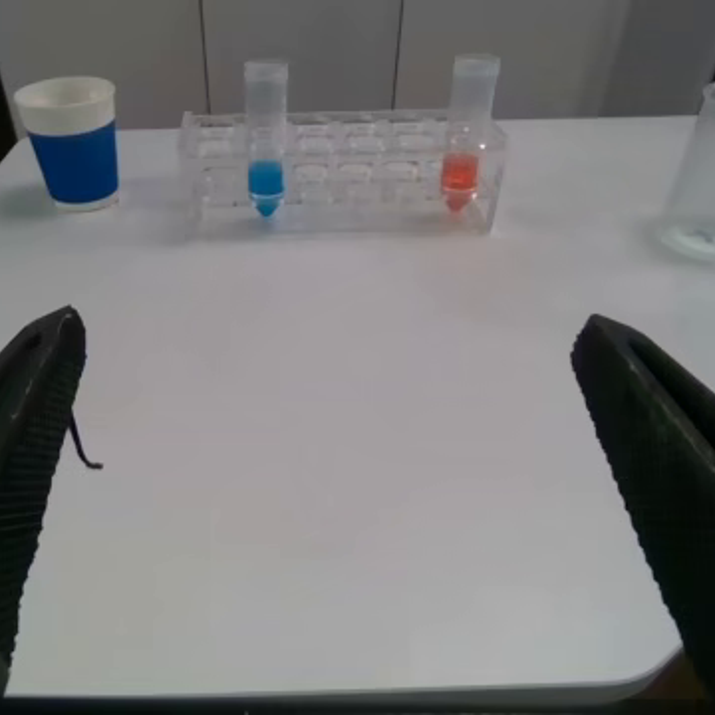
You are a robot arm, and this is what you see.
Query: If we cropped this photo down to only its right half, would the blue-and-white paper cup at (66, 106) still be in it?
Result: No
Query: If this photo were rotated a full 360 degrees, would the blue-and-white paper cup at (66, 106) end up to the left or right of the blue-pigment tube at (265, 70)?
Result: Left
